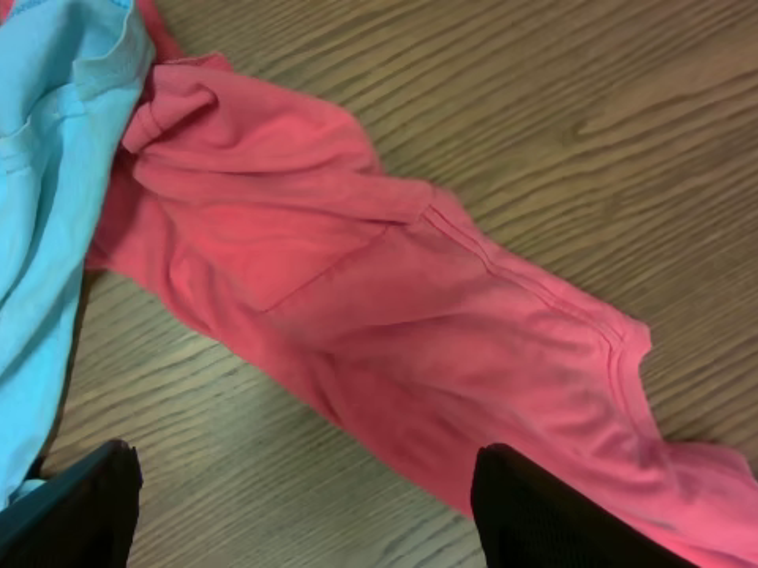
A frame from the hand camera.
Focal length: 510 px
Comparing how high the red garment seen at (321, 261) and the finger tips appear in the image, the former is higher.
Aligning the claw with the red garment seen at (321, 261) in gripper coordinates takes 0.8 centimetres right and 4.2 centimetres down.
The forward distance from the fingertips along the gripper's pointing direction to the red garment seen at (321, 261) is 20.6 centimetres.
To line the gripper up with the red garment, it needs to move 0.8 centimetres right.
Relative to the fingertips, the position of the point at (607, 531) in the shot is lower.
